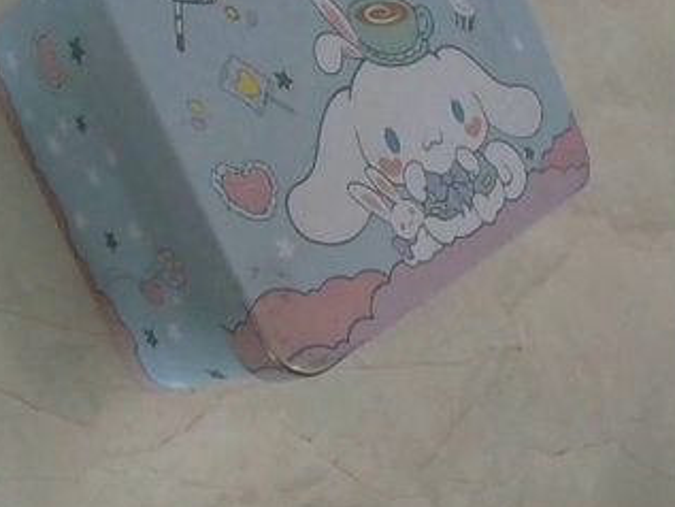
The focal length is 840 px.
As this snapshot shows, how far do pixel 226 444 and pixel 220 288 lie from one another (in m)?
0.088

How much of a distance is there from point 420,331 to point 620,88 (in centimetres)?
24.3

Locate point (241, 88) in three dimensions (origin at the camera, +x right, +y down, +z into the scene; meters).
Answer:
(-0.024, -0.042, 0.214)

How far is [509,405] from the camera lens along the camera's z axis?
0.372 m

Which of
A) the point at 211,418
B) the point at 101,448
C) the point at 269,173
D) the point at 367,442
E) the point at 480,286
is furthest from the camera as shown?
the point at 480,286

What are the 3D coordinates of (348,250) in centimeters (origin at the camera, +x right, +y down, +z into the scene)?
(0.3, -0.1, 22.6)

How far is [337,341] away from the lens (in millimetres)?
217

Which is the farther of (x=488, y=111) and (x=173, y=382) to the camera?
(x=488, y=111)

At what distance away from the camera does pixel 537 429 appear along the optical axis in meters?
0.381

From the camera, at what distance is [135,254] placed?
9.04 inches

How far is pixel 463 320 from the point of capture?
0.363m

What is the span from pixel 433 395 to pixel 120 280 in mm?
151

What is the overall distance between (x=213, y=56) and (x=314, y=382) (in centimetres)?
13.6

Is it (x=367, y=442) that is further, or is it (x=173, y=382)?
(x=367, y=442)

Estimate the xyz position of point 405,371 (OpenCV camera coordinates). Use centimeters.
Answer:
(2.7, 4.7, 33.5)

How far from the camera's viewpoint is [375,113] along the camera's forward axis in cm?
24.4

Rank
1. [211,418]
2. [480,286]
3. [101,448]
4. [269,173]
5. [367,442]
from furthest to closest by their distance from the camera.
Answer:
[480,286] → [367,442] → [211,418] → [101,448] → [269,173]

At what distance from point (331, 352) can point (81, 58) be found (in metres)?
0.097

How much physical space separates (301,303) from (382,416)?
4.85 inches

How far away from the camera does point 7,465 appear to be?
0.754 ft

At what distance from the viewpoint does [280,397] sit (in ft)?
0.962

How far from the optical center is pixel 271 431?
28.7 centimetres

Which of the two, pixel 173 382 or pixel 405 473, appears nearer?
pixel 173 382
